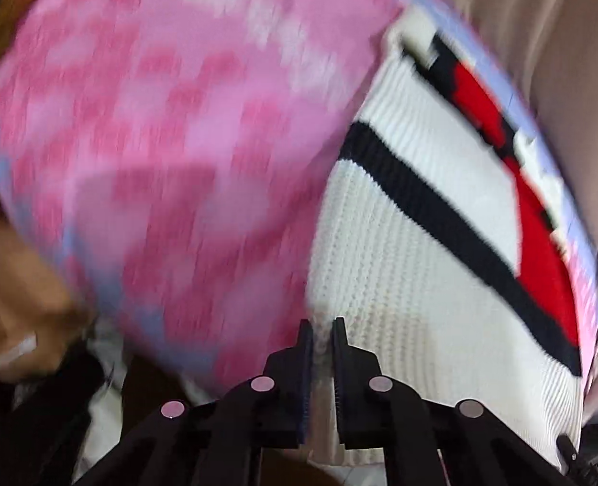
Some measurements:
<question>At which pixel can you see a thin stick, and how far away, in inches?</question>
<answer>No thin stick in view</answer>
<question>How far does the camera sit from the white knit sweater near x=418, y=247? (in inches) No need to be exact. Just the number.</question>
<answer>6</answer>
